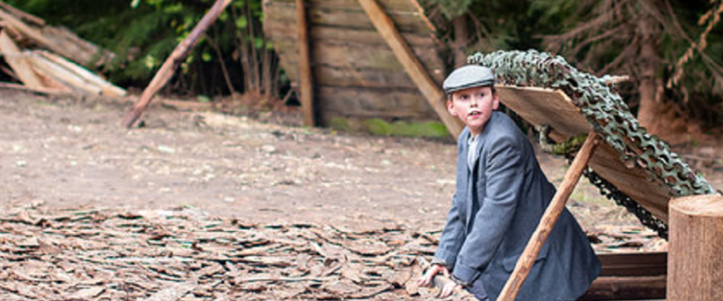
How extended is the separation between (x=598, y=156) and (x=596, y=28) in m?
6.18

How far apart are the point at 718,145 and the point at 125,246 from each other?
7239 mm

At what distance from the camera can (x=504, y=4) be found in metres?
12.6

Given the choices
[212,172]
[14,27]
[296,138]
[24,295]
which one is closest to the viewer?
[24,295]

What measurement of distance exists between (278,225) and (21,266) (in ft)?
5.99

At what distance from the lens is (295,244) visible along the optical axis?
6703mm

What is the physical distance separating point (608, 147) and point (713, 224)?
0.77 m

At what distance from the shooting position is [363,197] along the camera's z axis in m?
8.51

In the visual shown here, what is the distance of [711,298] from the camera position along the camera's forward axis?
4.38 meters

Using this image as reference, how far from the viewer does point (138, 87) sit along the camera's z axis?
16261mm

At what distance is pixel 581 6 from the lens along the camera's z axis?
1126cm

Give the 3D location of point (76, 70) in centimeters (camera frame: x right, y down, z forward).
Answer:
(-335, -95, 1425)

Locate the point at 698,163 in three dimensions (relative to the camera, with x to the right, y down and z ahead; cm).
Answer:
(315, 13, 1087)

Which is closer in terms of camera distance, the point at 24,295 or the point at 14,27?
the point at 24,295

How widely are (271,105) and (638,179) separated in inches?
373

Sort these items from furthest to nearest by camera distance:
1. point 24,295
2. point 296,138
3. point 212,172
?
1. point 296,138
2. point 212,172
3. point 24,295

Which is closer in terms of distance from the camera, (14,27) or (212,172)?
(212,172)

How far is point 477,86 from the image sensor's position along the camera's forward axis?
5.24m

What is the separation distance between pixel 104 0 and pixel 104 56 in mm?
2089

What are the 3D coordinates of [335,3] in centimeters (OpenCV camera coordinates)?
(-26, -144, 1165)

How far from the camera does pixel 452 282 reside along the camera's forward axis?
5514 mm

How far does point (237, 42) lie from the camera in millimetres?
15367

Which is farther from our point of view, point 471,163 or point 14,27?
point 14,27
